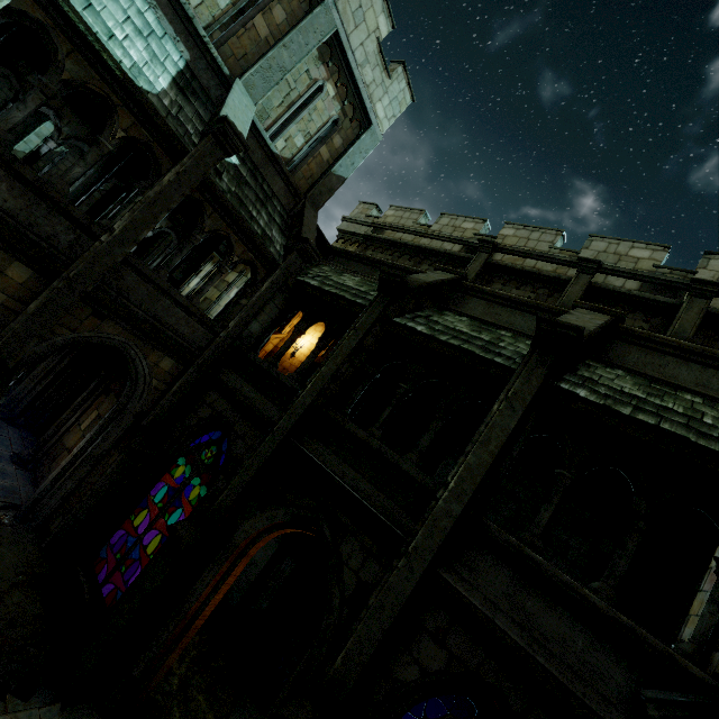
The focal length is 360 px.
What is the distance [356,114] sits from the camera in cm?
1126

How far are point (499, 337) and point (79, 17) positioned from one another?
8.97 metres

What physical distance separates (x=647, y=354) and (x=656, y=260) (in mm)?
6002

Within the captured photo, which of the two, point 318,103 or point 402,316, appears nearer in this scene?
point 402,316

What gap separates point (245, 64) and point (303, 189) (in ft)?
10.5

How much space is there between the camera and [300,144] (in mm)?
10414

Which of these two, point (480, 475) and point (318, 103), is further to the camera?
point (318, 103)

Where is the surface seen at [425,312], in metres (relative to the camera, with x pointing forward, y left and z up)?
(8.61, -1.57, 1.12)

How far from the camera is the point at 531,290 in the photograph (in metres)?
12.2

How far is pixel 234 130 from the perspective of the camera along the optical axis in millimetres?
7324

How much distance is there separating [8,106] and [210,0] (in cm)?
608

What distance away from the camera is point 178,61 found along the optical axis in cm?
746

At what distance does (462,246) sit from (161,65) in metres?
10.8

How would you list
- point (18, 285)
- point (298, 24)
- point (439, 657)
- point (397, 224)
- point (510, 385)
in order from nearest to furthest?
point (439, 657) → point (510, 385) → point (18, 285) → point (298, 24) → point (397, 224)

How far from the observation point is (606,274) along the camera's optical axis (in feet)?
36.5

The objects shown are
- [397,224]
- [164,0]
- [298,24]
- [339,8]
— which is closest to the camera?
[164,0]

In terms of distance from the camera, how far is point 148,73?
662 centimetres

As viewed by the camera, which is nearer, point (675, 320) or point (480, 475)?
point (480, 475)

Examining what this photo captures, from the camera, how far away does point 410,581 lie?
494 cm

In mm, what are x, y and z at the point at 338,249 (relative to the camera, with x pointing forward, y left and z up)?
(12133, 701, 3697)

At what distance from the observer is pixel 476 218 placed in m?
14.7

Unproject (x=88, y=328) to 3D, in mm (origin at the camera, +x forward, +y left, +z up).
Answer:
(7336, 5536, 630)

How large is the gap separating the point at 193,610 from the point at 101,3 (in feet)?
34.4
